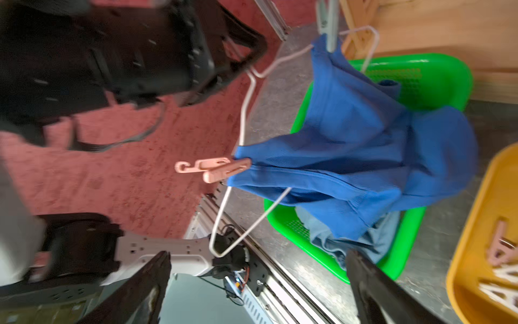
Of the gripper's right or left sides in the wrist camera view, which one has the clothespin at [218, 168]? left
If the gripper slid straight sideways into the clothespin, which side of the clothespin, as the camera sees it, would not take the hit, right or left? left
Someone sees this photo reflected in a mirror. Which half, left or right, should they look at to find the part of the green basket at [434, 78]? left
